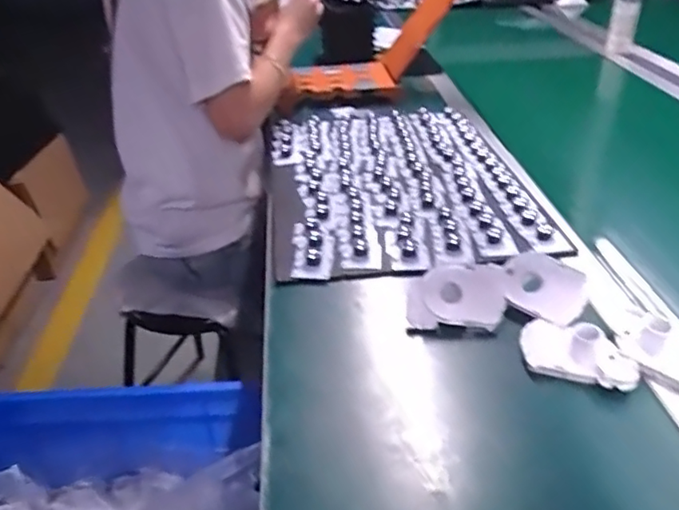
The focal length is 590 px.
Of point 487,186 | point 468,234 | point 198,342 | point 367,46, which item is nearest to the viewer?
point 468,234

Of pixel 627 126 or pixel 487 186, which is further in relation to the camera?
pixel 627 126

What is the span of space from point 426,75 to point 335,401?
2.752 ft

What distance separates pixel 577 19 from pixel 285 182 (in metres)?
1.312

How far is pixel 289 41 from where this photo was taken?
3.381ft

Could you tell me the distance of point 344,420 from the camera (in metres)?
0.510

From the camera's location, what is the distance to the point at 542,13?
174.4cm

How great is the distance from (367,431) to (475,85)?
3.816 ft

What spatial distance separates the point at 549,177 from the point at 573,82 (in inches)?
9.49

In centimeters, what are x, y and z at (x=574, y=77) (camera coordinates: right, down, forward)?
(58.0, -43.6, 145.9)

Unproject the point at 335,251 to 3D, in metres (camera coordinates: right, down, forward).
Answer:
(-0.004, -0.004, 0.714)

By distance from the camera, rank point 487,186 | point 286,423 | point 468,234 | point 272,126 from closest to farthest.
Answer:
point 286,423 < point 468,234 < point 487,186 < point 272,126

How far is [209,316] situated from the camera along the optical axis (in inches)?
43.00

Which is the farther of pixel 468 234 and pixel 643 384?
pixel 468 234

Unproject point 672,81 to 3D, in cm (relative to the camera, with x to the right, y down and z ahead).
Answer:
(75.8, -39.4, 134.9)

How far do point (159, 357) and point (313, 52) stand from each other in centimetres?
82.8

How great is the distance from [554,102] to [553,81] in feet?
0.170

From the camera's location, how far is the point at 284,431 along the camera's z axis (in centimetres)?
50.3

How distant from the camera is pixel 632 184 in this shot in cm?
148.5

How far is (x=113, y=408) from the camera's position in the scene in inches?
30.47

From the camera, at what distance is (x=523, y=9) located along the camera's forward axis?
5.639ft

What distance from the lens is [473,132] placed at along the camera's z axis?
0.953m
